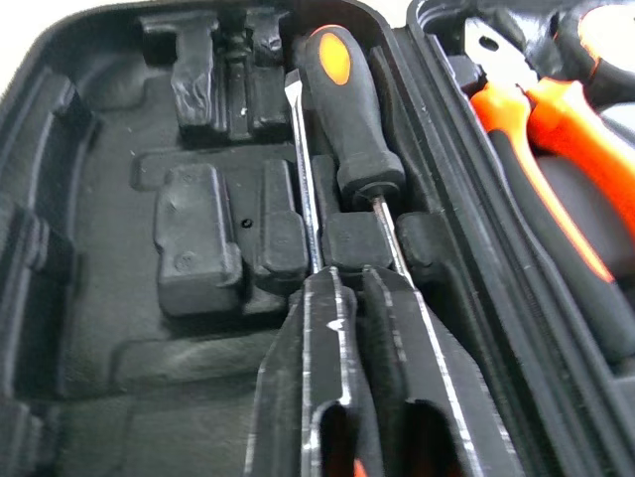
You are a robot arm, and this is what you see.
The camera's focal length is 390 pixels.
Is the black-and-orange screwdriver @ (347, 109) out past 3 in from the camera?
yes

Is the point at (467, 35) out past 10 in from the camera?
no

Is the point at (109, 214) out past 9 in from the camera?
no

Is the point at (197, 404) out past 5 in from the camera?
no

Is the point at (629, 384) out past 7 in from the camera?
no

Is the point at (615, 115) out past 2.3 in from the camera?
yes

